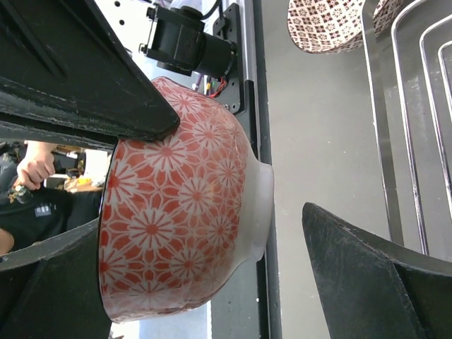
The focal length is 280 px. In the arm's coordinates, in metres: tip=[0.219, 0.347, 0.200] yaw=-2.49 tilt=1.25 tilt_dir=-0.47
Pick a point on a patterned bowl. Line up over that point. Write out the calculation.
Patterned bowl: at (187, 205)
Where the gripper would land: (375, 211)
Error right in the picture ≈ 0.041 m (measured parallel to the ground, though from here the point appears left of the landing spot)
Error up in the picture ≈ 0.000 m
Picture right, in the arm's axes = (cos(yaw), sin(yaw)) = (cos(-2.49), sin(-2.49)) = (-0.795, -0.606)
Picture up, in the arm's axes = (-sin(yaw), cos(yaw)) = (0.606, -0.795)
Move = error right × picture right + error up × picture up = 0.041 × (-0.795, -0.606) + 0.000 × (0.606, -0.795) = (-0.033, -0.025) m
New position = tip + move = (0.219, 0.347) + (-0.033, -0.025) = (0.186, 0.322) m
Length of the move = √((-0.033)² + (-0.025)²) = 0.041 m
Lined up before moving (within 0.02 m)? 0.041 ≥ 0.02, so no
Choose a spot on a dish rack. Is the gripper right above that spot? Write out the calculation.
Dish rack: at (436, 56)
Where the gripper would land: (375, 211)
Error right in the picture ≈ 0.062 m
Error up in the picture ≈ 0.129 m
Picture right, in the arm's axes = (cos(yaw), sin(yaw)) = (cos(-2.49), sin(-2.49)) = (-0.795, -0.606)
Picture up, in the arm's axes = (-sin(yaw), cos(yaw)) = (0.606, -0.795)
Move = error right × picture right + error up × picture up = 0.062 × (-0.795, -0.606) + 0.129 × (0.606, -0.795) = (0.029, -0.140) m
New position = tip + move = (0.219, 0.347) + (0.029, -0.140) = (0.248, 0.207) m
Length of the move = √(0.029² + (-0.140)²) = 0.143 m
Lined up (within 0.02 m)? 0.143 ≥ 0.02, so no
